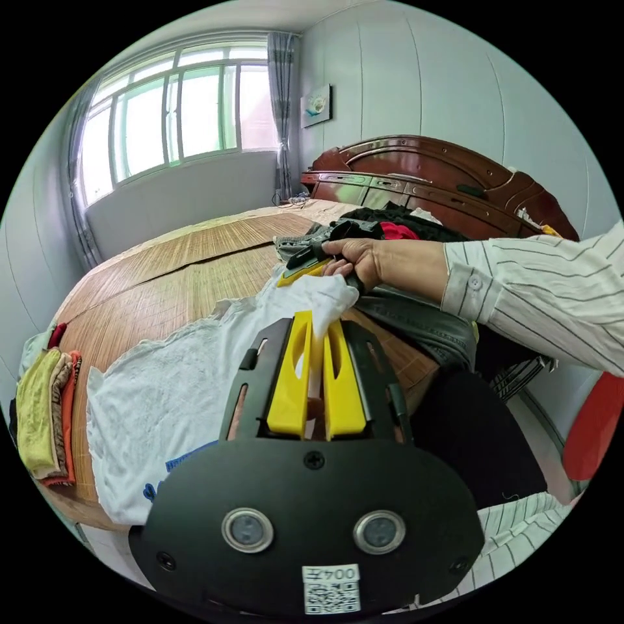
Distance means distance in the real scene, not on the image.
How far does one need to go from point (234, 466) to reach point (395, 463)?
0.050 meters

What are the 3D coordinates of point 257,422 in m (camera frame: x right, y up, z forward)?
(-0.021, -0.039, 0.061)

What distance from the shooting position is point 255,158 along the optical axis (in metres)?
1.986

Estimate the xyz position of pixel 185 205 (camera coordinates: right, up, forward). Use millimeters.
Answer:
(-1772, 1568, 1882)

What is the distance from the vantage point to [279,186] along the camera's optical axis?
238.7 cm

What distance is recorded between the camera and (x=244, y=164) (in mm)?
1975

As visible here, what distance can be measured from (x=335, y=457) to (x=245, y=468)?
2.8 centimetres

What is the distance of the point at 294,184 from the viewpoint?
95.20 inches

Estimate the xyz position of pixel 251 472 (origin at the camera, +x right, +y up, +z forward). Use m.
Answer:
(-0.018, -0.046, 0.041)

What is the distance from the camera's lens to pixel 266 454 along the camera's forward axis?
0.047 m

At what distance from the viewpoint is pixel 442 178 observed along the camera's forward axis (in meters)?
1.025

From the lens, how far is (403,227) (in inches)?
27.50

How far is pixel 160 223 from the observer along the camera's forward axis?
182.7cm

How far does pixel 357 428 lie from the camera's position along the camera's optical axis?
61mm
